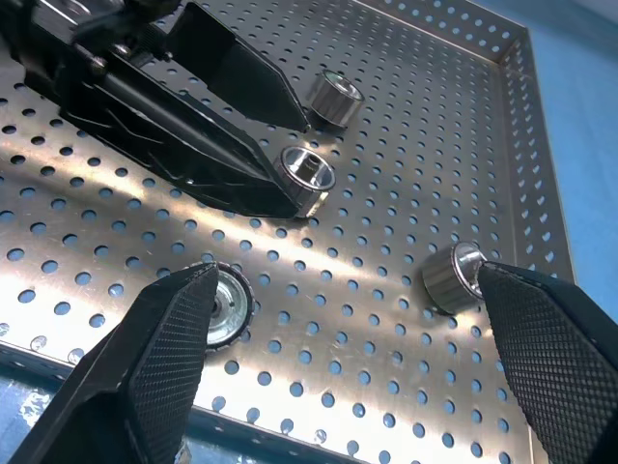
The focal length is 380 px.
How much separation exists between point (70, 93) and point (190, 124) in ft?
0.12

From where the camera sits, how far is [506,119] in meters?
0.34

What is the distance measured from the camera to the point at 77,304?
0.519ft

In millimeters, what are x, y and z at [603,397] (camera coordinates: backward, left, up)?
(-60, -48, -27)

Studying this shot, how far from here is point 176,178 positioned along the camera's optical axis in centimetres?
12.9

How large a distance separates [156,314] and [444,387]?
165 mm

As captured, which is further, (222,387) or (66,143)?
(66,143)

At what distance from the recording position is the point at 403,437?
16.9 cm

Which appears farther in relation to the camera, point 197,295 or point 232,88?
point 232,88

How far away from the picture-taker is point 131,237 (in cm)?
18.1

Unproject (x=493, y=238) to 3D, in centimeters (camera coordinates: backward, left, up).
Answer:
(-26.0, -13.2, -0.6)

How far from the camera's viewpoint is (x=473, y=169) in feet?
0.96

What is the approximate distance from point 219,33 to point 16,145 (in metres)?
0.12

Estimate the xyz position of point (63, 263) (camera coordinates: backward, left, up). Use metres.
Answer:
(-0.165, 0.104, -0.015)

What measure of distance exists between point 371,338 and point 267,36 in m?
0.25

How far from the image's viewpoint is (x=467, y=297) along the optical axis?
7.59 inches

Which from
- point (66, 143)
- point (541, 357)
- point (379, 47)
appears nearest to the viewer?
point (541, 357)

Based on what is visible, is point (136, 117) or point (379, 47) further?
point (379, 47)

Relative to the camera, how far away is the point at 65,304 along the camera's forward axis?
0.16 metres

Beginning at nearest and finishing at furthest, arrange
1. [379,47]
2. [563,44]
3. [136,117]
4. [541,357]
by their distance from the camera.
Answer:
[541,357] → [136,117] → [379,47] → [563,44]

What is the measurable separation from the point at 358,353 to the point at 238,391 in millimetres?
60

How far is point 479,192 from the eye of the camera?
280 mm

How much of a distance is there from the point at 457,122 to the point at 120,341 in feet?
1.06
